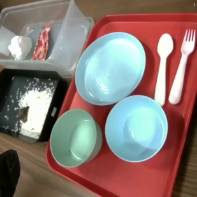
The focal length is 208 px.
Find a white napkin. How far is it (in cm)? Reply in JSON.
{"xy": [18, 46], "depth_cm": 63.3}
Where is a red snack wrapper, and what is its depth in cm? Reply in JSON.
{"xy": [43, 43], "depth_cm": 63.6}
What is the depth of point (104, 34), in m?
0.548
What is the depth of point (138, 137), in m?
0.405
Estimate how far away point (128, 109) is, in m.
0.412
